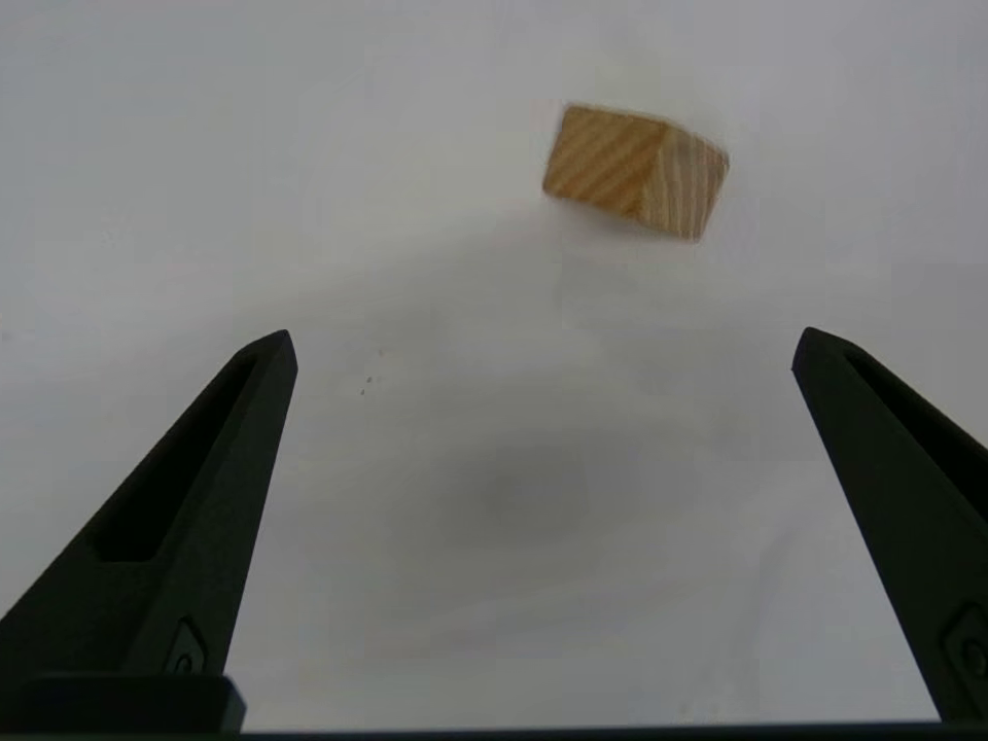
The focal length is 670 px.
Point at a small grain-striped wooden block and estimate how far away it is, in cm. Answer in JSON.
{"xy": [631, 166], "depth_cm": 17.3}
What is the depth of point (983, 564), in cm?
7.6
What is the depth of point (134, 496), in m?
0.082
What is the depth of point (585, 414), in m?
0.207
